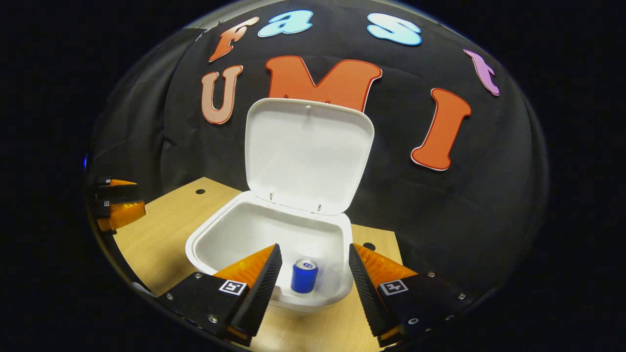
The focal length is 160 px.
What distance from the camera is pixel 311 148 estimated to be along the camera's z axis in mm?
225

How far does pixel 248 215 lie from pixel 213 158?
58.5 centimetres

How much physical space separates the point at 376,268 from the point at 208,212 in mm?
654

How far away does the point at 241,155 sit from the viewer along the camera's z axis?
608 mm

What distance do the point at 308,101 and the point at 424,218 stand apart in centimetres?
63.4

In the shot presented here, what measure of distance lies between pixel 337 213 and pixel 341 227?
0.094 feet

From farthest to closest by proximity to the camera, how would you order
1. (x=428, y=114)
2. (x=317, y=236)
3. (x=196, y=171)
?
1. (x=196, y=171)
2. (x=428, y=114)
3. (x=317, y=236)

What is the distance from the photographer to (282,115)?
0.206 metres

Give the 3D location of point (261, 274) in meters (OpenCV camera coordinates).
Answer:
(-0.037, 0.076, 0.089)

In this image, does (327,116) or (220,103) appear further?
(220,103)

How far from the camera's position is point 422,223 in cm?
52.5

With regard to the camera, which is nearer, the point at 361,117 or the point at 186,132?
the point at 361,117

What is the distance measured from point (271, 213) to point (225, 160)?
53.8 centimetres

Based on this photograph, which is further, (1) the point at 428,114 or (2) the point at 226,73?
(2) the point at 226,73

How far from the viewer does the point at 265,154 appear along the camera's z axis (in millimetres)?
244

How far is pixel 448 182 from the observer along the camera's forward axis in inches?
16.04

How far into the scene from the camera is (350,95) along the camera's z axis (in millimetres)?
374

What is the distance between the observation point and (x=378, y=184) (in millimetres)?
509

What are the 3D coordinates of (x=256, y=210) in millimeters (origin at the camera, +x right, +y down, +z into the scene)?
(-108, 65, 277)

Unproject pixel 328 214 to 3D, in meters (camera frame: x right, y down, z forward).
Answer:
(0.025, 0.068, 0.267)

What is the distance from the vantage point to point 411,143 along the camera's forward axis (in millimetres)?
399

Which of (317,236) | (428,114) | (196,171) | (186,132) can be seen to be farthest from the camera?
(196,171)

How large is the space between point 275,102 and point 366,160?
16.1 centimetres
